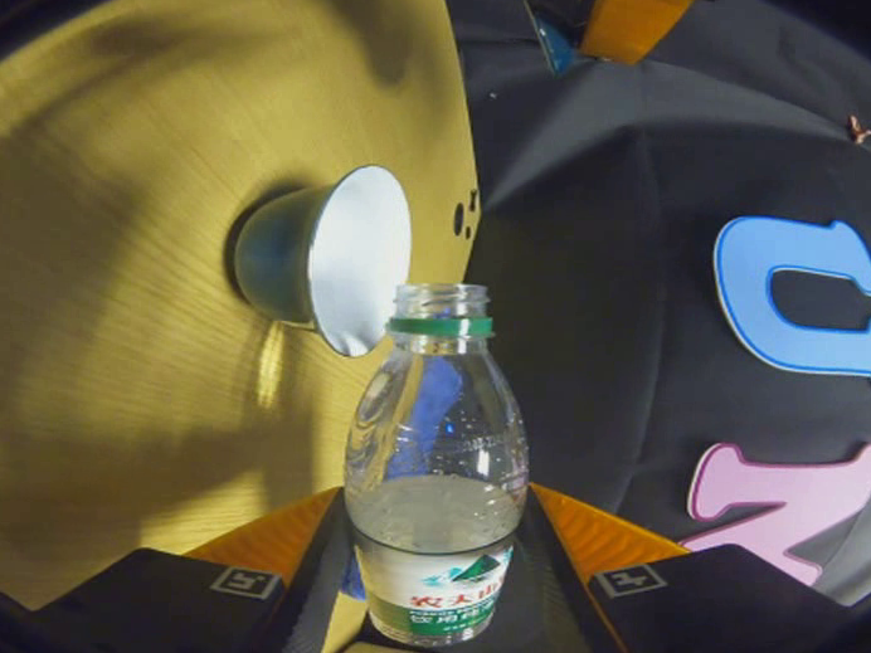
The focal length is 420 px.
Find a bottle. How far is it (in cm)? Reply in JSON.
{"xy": [436, 461], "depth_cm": 11.3}
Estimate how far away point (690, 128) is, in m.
0.48
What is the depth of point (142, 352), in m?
0.10
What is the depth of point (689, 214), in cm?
51.8
